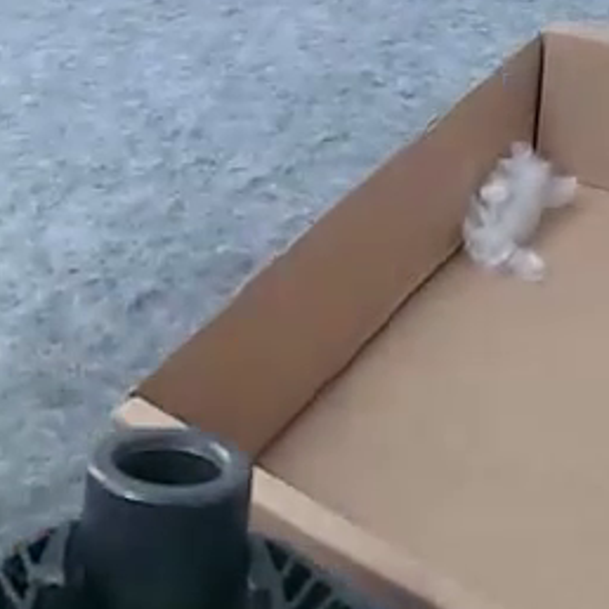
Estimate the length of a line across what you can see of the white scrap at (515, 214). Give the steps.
Physical size ~ 3.0 cm
Endpoints: (495, 269), (539, 154)
Size in the image = sqrt((539 - 495)**2 + (269 - 154)**2) = 123 px
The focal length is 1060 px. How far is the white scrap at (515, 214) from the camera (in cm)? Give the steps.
Depth = focal length * physical size / size in the image = 1060 * 3.0 / 123 = 25.9 cm
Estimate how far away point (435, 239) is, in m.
0.25
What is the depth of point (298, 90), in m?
0.37
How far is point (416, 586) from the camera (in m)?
0.15
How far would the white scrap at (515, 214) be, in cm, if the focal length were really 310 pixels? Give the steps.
Depth = focal length * physical size / size in the image = 310 * 3.0 / 123 = 7.6 cm
